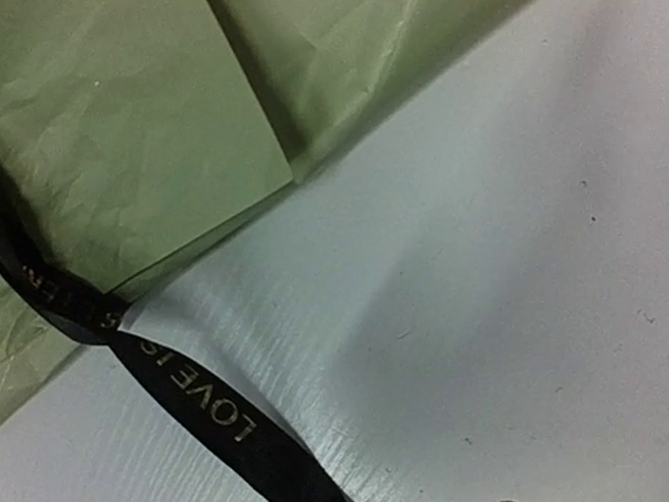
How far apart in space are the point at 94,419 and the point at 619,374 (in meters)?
0.218

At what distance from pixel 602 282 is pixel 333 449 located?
0.375 ft

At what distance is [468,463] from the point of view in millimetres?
159

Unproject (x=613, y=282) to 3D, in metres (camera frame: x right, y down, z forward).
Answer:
(0.098, 0.010, 0.156)

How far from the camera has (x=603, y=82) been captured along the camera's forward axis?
166 millimetres

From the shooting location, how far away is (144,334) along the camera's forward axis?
0.197m

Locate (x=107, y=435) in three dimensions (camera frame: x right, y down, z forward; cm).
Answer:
(-10.2, 8.1, 19.6)

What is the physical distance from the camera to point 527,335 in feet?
0.529

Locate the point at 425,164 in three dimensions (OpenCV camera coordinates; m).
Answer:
(0.033, -0.032, 0.178)

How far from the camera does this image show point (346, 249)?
0.593 feet

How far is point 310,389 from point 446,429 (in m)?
0.052

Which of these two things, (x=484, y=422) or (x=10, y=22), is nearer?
(x=484, y=422)

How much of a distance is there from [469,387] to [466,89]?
0.110 metres

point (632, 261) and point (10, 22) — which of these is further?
point (10, 22)

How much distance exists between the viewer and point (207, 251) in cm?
19.4

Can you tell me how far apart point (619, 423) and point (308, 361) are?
4.58 inches

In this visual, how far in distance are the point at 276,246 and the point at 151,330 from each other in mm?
65

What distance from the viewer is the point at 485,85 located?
0.176 meters

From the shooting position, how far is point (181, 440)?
0.611ft

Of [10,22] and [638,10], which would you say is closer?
[638,10]

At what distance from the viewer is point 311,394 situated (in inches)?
6.93
